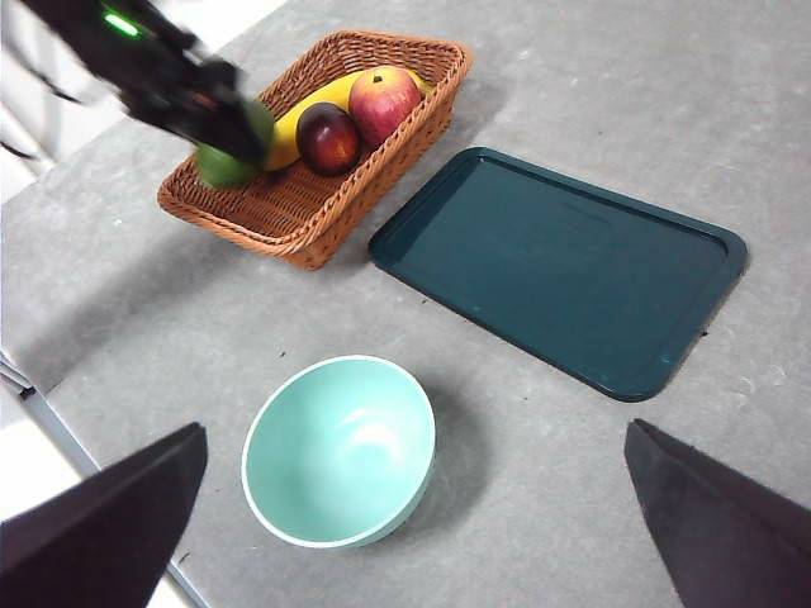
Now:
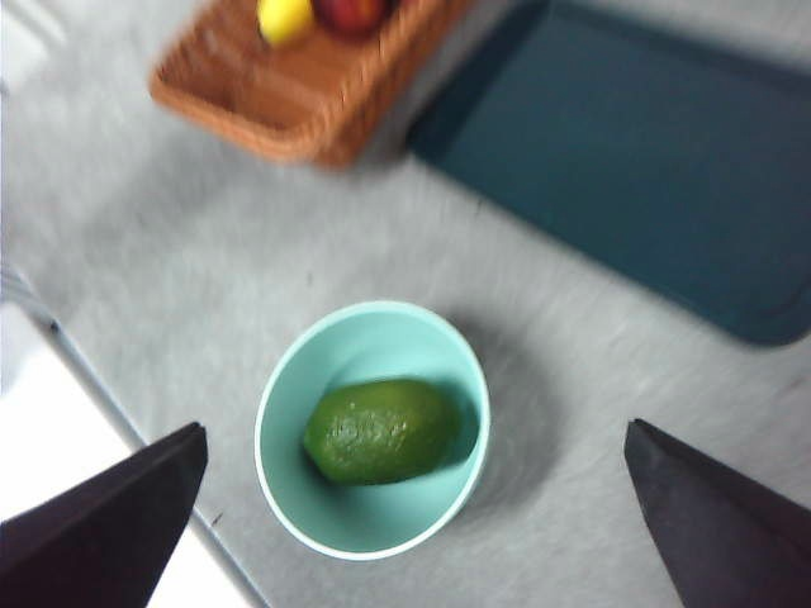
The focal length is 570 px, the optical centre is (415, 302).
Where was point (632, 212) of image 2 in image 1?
[537, 306]
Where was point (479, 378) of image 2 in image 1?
[429, 412]
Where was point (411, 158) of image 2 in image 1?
[371, 263]
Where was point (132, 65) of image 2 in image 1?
[133, 183]
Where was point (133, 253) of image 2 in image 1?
[121, 333]
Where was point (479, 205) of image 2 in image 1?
[424, 299]
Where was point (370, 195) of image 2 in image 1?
[336, 290]
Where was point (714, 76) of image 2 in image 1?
[591, 216]
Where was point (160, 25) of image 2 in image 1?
[161, 155]
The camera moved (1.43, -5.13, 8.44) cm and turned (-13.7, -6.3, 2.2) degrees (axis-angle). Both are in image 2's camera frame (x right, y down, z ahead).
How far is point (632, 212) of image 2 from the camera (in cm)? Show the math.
In image 1: (537, 306)
Lens distortion: small
With the camera's turn undone = (537, 306) rotated by (13.7, 6.3, -2.2) degrees = (607, 159)
Parallax in y = 159 - 212 = -53 px
Pixels from centre = 159 - 302 = -143 px
Depth = (focal length * move down - pixels from centre * move ahead) / parallax = (570 * (-5.13) - (-143) * 8.44) / (-53) = (-2924.1 - (-1206.92)) / (-53) = -1717.18 / (-53) = 32.4 cm
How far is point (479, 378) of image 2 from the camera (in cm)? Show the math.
In image 1: (429, 412)
Lens distortion: small
With the camera's turn undone = (429, 412) rotated by (13.7, 6.3, -2.2) degrees = (493, 273)
Parallax in y = 273 - 378 = -105 px
Pixels from centre = 273 - 302 = -29 px
Depth = (focal length * move down - pixels from centre * move ahead) / parallax = (570 * (-5.13) - (-29) * 8.44) / (-105) = (-2924.1 - (-244.76)) / (-105) = -2679.34 / (-105) = 25.5 cm
